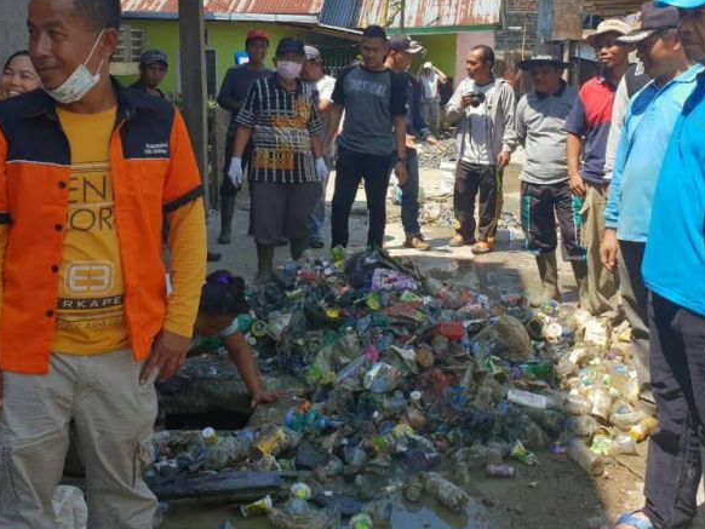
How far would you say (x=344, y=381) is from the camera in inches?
192

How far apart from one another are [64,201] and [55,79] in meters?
0.33

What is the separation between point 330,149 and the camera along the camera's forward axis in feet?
28.1

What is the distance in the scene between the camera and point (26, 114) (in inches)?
96.6

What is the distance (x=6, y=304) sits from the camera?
8.21ft

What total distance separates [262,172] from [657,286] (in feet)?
13.7

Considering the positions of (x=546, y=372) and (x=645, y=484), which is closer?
(x=645, y=484)

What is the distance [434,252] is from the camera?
29.3 ft

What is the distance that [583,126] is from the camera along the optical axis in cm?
621

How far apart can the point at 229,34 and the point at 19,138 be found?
1766 cm

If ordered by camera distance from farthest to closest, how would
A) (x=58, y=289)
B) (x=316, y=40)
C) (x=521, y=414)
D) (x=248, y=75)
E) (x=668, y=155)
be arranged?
(x=316, y=40) > (x=248, y=75) > (x=521, y=414) > (x=668, y=155) > (x=58, y=289)

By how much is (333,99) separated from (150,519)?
5.33m

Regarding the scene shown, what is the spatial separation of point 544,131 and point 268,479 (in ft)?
13.4

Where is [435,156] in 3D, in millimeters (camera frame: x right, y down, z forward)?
(1705, -2218, 18430)

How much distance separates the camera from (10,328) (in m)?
2.49

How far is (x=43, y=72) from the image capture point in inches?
95.3

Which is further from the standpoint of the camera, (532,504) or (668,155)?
(532,504)

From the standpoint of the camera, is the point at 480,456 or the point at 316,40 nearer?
the point at 480,456

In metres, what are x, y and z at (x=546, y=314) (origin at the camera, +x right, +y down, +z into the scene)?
(1.41, 0.36, 6.54)

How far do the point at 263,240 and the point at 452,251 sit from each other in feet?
8.42

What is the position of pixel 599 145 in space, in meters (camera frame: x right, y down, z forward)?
(1.67, -0.81, 6.08)

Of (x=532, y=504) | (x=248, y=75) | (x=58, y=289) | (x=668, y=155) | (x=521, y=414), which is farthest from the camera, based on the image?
(x=248, y=75)

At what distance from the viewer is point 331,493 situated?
156 inches
